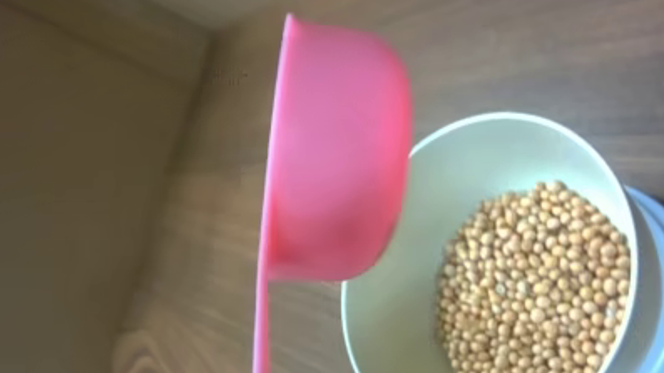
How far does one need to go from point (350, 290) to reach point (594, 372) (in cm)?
13.4

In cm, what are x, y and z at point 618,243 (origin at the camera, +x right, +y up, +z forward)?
(13.6, -2.8, 27.7)

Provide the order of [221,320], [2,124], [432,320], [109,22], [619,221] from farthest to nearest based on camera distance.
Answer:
[109,22]
[2,124]
[221,320]
[432,320]
[619,221]

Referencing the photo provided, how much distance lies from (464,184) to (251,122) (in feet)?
1.55

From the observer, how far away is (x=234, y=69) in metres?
0.88

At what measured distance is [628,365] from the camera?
0.24 metres

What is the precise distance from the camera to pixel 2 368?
86.3cm

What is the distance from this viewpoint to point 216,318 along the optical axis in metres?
0.67

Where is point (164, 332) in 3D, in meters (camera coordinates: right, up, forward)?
(-0.252, -0.220, 0.785)

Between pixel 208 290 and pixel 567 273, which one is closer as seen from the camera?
pixel 567 273

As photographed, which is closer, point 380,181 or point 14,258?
point 380,181

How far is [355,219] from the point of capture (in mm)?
110

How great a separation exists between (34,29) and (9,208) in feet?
0.99

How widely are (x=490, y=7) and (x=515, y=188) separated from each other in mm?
205

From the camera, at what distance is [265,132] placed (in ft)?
2.36

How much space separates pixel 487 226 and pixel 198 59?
799 millimetres

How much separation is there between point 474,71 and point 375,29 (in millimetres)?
165

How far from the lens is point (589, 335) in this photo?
0.891ft

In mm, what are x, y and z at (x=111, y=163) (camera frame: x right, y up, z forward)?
(-396, 43, 936)

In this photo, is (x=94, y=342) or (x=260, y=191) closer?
(x=260, y=191)

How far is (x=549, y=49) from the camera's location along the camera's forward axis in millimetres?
411

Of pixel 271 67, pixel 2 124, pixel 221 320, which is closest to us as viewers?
pixel 221 320

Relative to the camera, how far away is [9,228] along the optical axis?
0.86m
